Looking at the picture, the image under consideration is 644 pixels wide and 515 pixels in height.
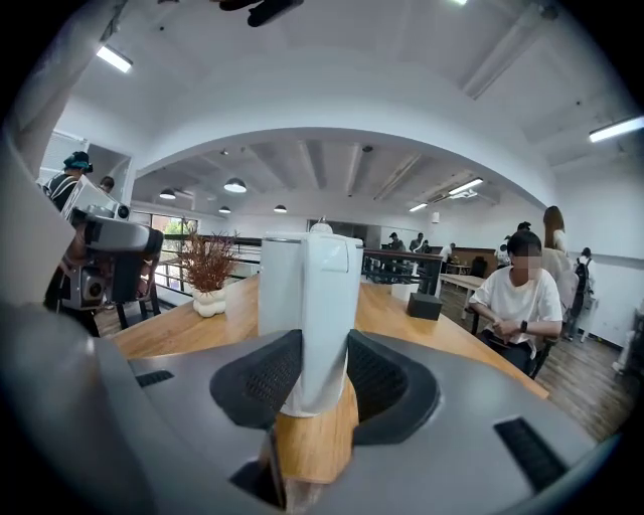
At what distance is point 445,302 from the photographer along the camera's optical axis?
321.3 cm

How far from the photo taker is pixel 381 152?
11.268 ft

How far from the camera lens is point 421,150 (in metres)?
1.335

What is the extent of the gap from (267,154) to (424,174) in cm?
484.3

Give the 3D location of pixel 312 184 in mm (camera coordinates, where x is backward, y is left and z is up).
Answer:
(-5917, 399, 3026)

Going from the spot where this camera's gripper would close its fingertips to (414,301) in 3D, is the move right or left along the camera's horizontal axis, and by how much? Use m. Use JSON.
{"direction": "right", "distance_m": 0.377}

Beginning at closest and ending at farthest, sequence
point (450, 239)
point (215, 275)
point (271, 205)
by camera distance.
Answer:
point (215, 275), point (450, 239), point (271, 205)

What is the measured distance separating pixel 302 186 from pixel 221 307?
6403 mm

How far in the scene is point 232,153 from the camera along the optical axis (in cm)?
338.2

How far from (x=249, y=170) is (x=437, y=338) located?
596.7 centimetres

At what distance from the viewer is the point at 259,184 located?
18.250ft

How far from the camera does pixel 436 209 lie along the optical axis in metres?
5.571

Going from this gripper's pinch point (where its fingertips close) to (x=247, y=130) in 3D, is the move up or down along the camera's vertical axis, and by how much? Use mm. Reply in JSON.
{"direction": "up", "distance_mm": 1491}

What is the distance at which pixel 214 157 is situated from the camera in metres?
3.396

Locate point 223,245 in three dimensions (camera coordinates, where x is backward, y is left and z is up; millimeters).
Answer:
(-379, 271, 33)

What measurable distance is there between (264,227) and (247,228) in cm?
80.6

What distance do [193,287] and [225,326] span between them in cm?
15.2

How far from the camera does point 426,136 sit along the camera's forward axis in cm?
119.5

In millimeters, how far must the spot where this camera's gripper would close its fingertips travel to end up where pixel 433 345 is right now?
460

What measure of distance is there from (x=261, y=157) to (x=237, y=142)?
2.853 metres

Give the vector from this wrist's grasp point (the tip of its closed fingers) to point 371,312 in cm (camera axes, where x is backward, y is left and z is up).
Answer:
(-47.5, -20.8, -16.7)

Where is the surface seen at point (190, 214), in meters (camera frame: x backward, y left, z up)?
(-4.690, 5.058, 1.667)

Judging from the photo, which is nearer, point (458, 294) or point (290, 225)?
point (458, 294)

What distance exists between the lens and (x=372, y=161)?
3.958 m

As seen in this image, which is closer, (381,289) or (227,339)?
(227,339)

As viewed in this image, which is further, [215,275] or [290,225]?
[290,225]

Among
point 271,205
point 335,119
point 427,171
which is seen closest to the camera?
point 335,119
